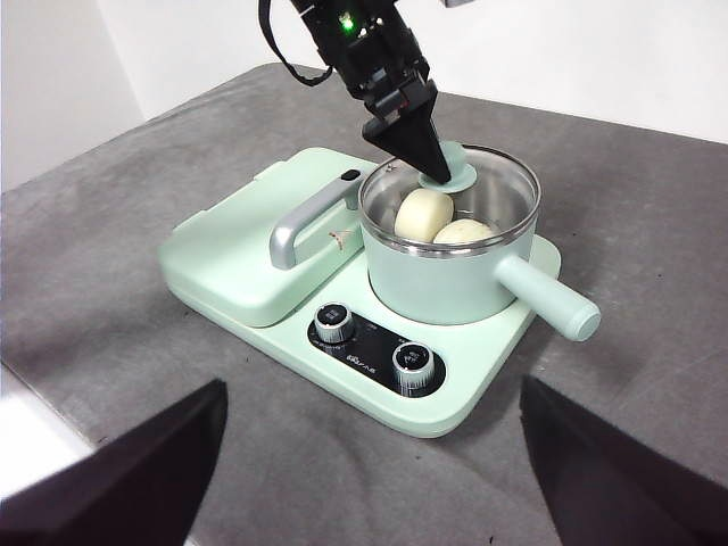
What depth does the camera see the mint-green steamer pot near (x=430, y=283) at? A rough figure will do. approximately 42 cm
gripper has to go right for the mint-green steamer pot near (x=430, y=283)? (yes/no) yes
